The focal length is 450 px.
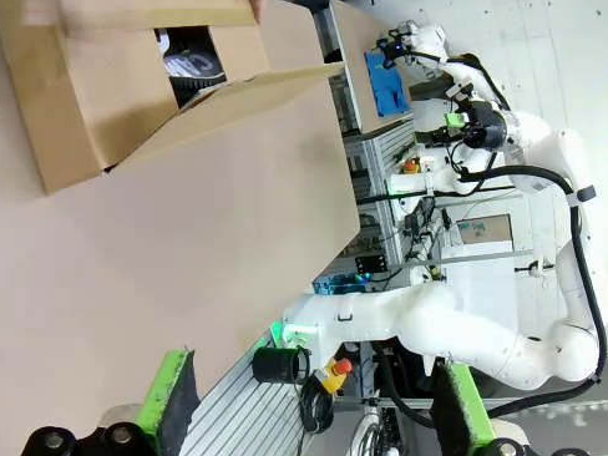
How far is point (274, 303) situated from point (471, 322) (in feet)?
1.342

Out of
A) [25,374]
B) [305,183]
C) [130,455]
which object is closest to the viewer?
[130,455]

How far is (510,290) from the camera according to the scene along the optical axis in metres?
1.931

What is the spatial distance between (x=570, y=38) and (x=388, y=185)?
2146 mm

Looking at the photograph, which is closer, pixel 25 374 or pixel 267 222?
pixel 25 374

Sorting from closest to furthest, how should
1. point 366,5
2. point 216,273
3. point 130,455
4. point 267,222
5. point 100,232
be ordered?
point 130,455 → point 100,232 → point 216,273 → point 267,222 → point 366,5

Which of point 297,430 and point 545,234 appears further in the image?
point 545,234

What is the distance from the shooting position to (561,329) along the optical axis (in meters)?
0.790

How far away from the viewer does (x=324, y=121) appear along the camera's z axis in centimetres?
105.2

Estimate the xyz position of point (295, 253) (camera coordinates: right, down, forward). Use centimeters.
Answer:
(-1.5, 4.9, 86.1)

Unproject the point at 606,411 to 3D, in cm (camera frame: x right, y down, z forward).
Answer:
(241.0, 141.0, 279.7)

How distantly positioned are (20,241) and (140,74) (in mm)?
201

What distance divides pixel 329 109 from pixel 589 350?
804mm

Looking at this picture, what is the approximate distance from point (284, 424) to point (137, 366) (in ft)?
2.056

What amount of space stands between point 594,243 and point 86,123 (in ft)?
2.636

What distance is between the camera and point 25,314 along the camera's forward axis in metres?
0.370

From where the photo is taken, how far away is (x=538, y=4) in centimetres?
275.2

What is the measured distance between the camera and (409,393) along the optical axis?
2.528 meters

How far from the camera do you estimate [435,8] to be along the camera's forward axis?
3.063m

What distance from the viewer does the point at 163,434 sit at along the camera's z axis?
100 millimetres

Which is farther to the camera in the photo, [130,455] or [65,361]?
[65,361]

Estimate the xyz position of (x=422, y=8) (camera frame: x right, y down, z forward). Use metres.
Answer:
(0.908, -1.687, 3.099)

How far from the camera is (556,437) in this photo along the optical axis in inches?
108.26
